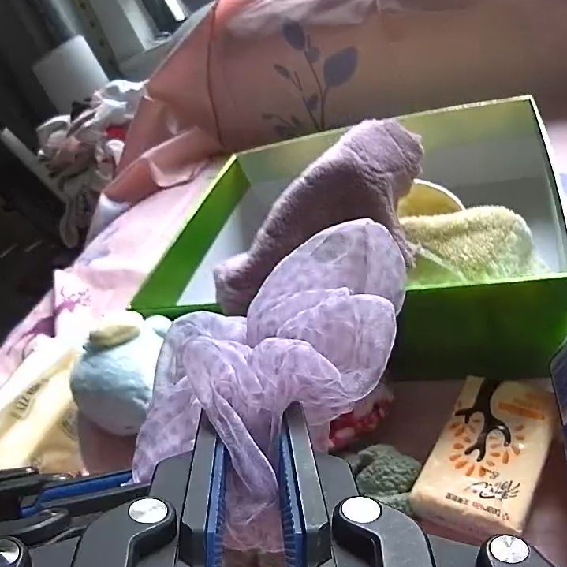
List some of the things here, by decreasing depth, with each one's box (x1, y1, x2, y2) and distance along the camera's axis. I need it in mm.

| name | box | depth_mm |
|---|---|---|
| yellow towel | [401, 206, 547, 282] | 252 |
| purple towel | [214, 119, 423, 315] | 245 |
| light blue plush toy | [70, 311, 171, 437] | 239 |
| dark green plush toy | [341, 444, 421, 515] | 204 |
| yellow tissue pack | [410, 376, 557, 543] | 177 |

